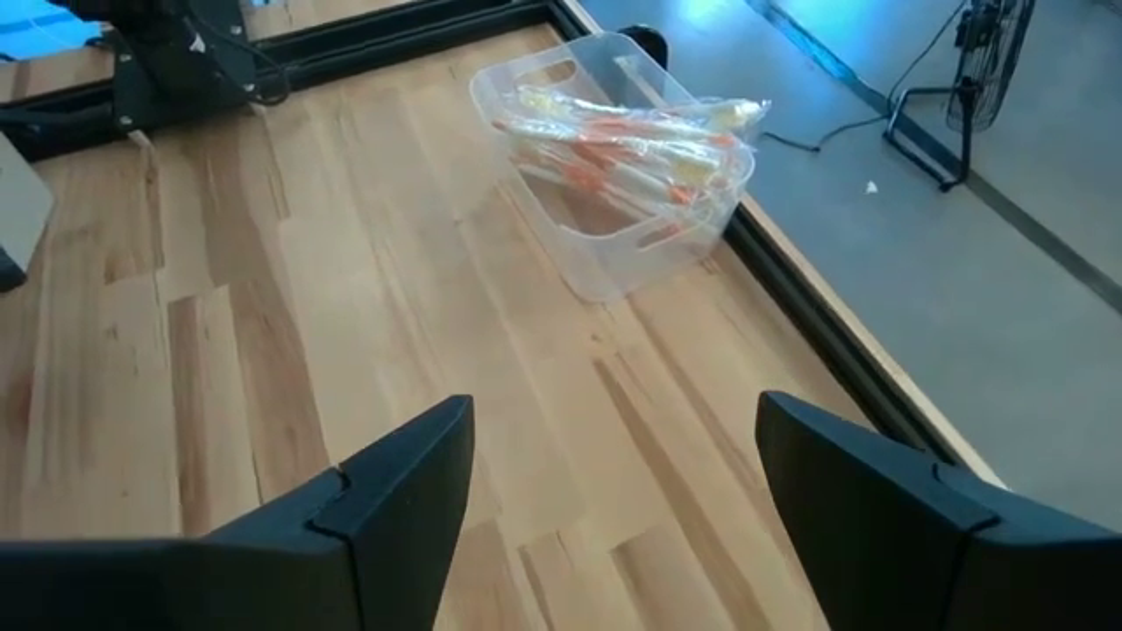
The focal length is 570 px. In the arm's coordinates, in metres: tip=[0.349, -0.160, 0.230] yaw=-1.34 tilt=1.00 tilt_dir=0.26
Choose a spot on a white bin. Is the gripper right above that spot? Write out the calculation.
White bin: pixel (614, 251)
Where the gripper would land: (613, 618)
Gap right in the image ~ 0.008 m
Gap up in the image ~ 0.196 m
Image right, in the arm's axes = (cos(yaw), sin(yaw)) = (cos(-1.34), sin(-1.34)) = (0.229, -0.973)
Image up, in the arm's axes = (-sin(yaw), cos(yaw)) = (0.973, 0.229)
Move = gap right * image right + gap up * image up = 0.008 * (0.229, -0.973) + 0.196 * (0.973, 0.229) = (0.193, 0.037) m
Goal = tip + move = (0.349, -0.160) + (0.193, 0.037) = (0.542, -0.123) m
Length of the move = sqrt(0.193**2 + 0.037**2) = 0.197 m
Lined up (within 0.02 m)? 0.197 >= 0.02, so no
